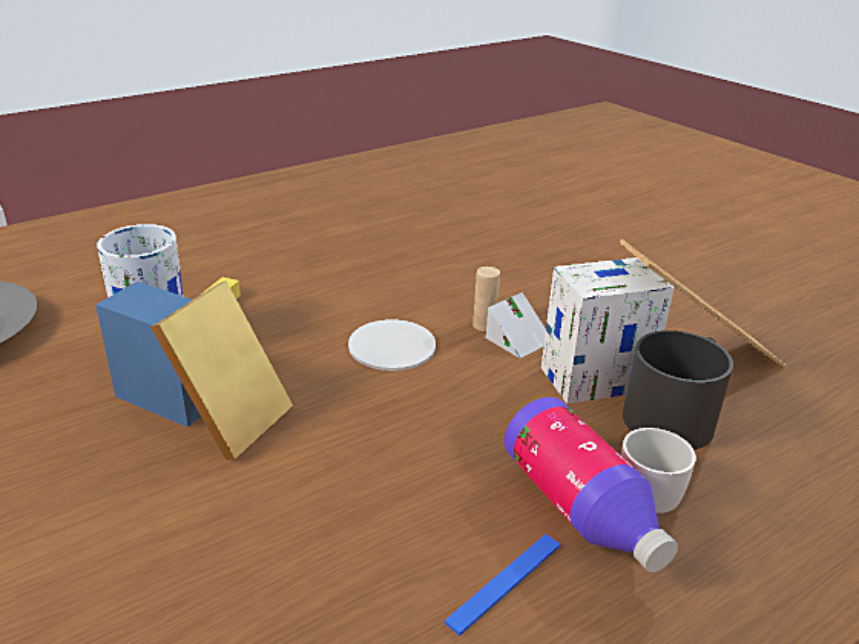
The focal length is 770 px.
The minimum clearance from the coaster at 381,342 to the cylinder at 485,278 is 0.055 m.
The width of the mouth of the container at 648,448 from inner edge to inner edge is 0.054 m.
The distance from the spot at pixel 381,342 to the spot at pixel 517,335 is 0.154 m.
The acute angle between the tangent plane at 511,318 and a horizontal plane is 38 deg.
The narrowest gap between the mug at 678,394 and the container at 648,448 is 0.034 m.
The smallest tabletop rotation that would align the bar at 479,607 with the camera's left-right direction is 46 deg.
